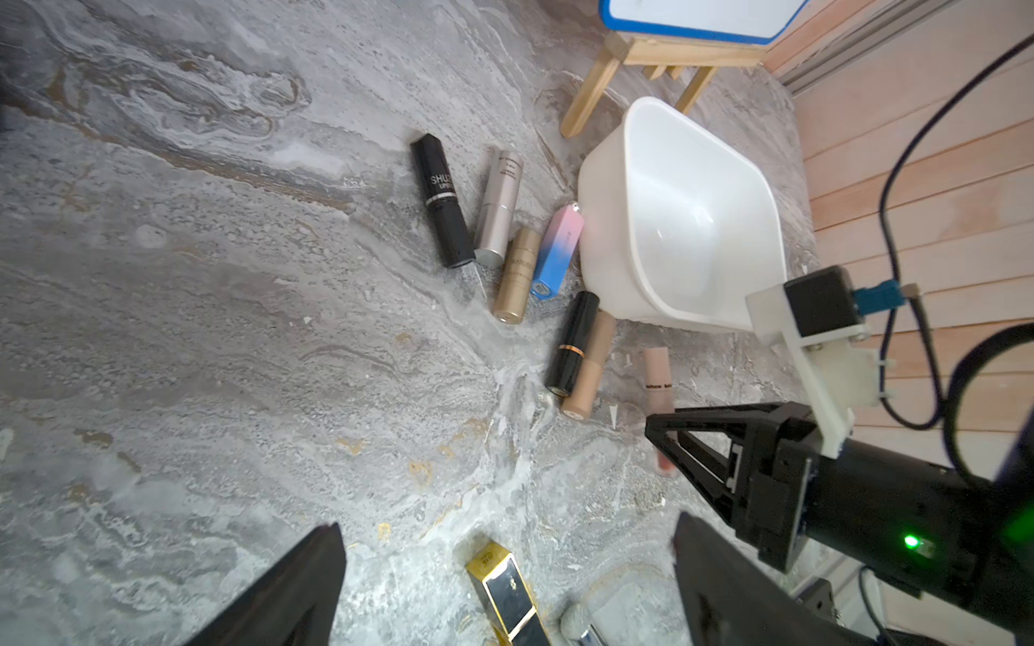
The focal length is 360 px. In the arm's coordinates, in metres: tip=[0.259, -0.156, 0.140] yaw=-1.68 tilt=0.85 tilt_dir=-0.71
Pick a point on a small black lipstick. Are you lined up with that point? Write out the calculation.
Small black lipstick: at (436, 178)
Going straight down, the gripper lands at: (384, 470)
Gap right in the picture ≈ 0.015 m
Gap up in the picture ≈ 0.159 m
Picture right, in the arm's axes = (cos(yaw), sin(yaw)) = (cos(-1.68), sin(-1.68)) = (-0.109, -0.994)
Picture up, in the arm's axes = (-sin(yaw), cos(yaw)) = (0.994, -0.109)
Move = gap right × picture right + gap up × picture up = 0.015 × (-0.109, -0.994) + 0.159 × (0.994, -0.109) = (0.156, -0.032) m
Target = tip + move = (0.259, -0.156) + (0.156, -0.032) = (0.415, -0.188) m
Length of the move = √(0.156² + (-0.032)²) = 0.159 m
Lined up (within 0.02 m)? 0.159 ≥ 0.02, so no
